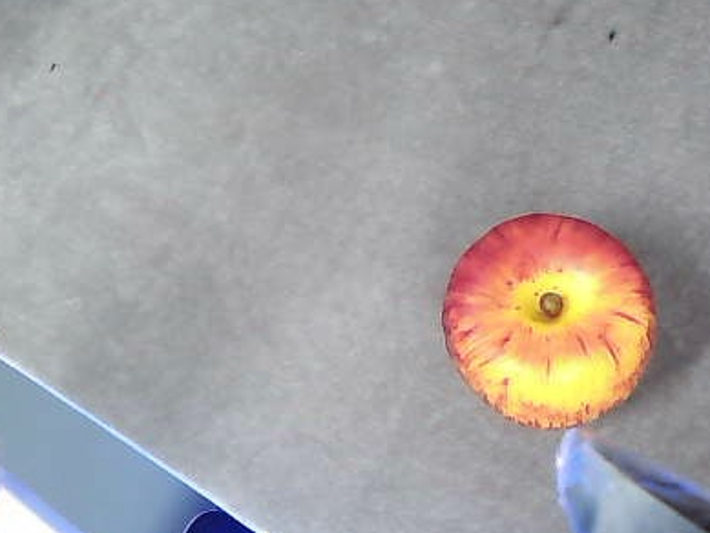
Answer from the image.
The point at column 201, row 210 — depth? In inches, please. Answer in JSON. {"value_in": 16}
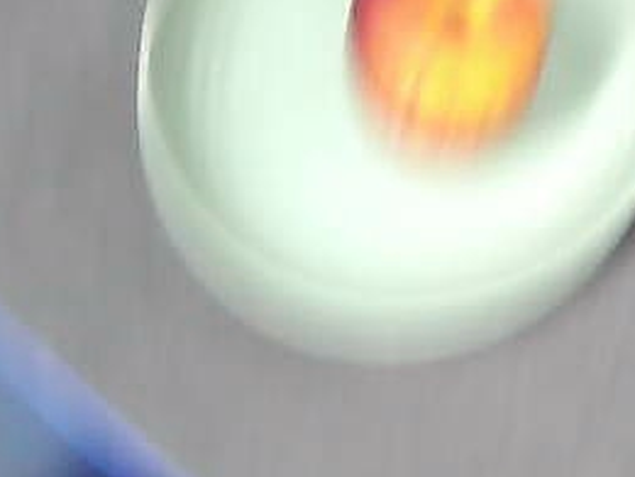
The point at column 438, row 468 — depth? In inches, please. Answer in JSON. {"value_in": 15}
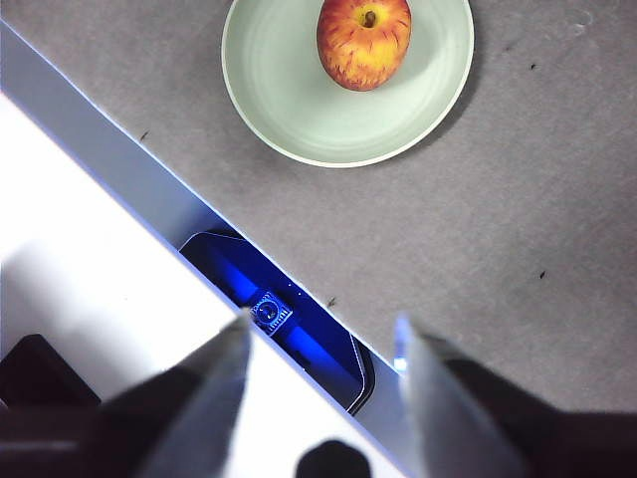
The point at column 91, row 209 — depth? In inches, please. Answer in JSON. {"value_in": 16}
